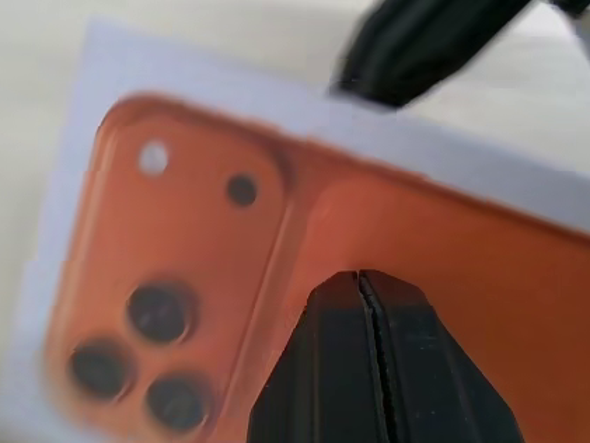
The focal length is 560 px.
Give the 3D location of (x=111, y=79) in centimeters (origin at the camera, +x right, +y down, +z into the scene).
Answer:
(-3.6, -2.8, 11.1)

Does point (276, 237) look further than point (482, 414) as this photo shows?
Yes

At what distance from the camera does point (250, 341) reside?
108 mm

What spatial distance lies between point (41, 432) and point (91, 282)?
0.03m

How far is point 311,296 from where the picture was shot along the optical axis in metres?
0.08

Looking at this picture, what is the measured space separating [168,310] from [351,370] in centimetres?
5.4

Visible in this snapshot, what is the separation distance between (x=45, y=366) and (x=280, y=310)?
0.05 meters

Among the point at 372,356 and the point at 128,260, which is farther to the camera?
the point at 128,260

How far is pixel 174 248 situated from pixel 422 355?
58 millimetres

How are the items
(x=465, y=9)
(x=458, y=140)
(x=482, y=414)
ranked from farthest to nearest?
(x=465, y=9) → (x=458, y=140) → (x=482, y=414)

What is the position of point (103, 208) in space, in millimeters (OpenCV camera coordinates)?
(-38, -3, 112)

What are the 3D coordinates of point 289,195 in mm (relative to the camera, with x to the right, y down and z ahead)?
(-1, -5, 104)

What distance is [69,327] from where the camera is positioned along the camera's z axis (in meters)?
0.11

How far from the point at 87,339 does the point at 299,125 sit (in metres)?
0.06

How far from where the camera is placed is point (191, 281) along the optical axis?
109mm

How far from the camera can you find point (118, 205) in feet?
0.36

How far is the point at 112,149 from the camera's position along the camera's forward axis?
11.0 cm

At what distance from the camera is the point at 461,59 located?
16.0cm

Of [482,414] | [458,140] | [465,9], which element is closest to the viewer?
[482,414]

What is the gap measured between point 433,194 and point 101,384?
0.250 ft

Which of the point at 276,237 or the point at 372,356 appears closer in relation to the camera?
the point at 372,356

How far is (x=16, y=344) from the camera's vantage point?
116 mm

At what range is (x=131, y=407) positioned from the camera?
113 mm
